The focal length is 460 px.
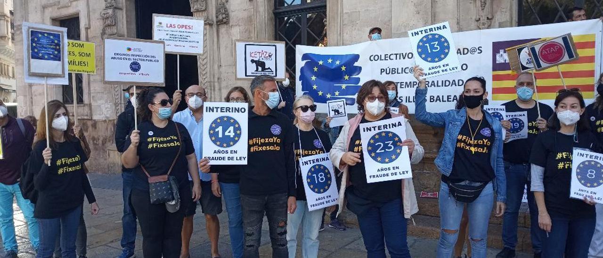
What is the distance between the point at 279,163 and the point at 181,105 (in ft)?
29.5

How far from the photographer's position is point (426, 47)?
4.77 metres

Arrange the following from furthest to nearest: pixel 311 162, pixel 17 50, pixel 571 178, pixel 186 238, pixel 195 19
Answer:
1. pixel 17 50
2. pixel 195 19
3. pixel 186 238
4. pixel 311 162
5. pixel 571 178

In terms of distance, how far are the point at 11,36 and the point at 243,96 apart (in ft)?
190

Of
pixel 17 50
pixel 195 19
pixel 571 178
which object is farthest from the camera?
pixel 17 50

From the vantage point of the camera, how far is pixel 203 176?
16.4 ft

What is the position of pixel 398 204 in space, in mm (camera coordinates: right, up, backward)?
(781, -607, -3656)

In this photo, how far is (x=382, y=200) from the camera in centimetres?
362

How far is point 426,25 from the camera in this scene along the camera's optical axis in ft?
25.5

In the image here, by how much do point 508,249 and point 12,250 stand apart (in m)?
5.72

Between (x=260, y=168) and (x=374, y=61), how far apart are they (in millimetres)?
3691

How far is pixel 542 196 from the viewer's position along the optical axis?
3.71 metres

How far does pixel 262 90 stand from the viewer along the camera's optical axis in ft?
13.6

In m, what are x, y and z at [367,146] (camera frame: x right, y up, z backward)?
(0.53, -0.14, -3.63)

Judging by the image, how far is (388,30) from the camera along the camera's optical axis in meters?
8.32

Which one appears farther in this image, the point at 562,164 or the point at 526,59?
the point at 526,59

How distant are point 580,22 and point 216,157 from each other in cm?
471

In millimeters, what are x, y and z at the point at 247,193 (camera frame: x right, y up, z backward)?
(-486, -584, -4105)

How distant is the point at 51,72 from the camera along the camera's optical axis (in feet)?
16.1

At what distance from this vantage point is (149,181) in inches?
156

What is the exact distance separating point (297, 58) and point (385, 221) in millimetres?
4513

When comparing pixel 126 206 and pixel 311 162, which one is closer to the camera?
pixel 311 162

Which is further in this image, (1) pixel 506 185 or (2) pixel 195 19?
(2) pixel 195 19
